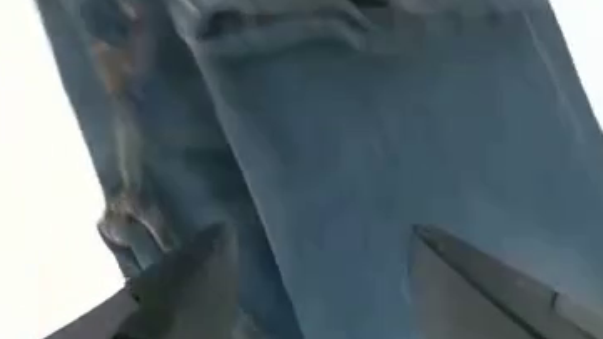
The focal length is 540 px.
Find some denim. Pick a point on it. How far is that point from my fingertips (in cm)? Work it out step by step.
Where the fingertips would meet: pixel (321, 245), depth ≈ 10.9 cm
Denim: pixel (311, 55), depth ≈ 24.5 cm
Forward = object depth − fingertip depth = 24.5 − 10.9 = 13.6 cm
Right of the fingertips ≈ 0.9 cm
Down from the fingertips ≈ -6.2 cm
Straight-line distance = √(forward² + right² + down²) = √(13.6² + 0.9² + (-6.2)²) = 15.0 cm
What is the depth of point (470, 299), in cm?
7.8
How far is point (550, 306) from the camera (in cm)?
6.9
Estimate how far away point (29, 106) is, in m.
0.27
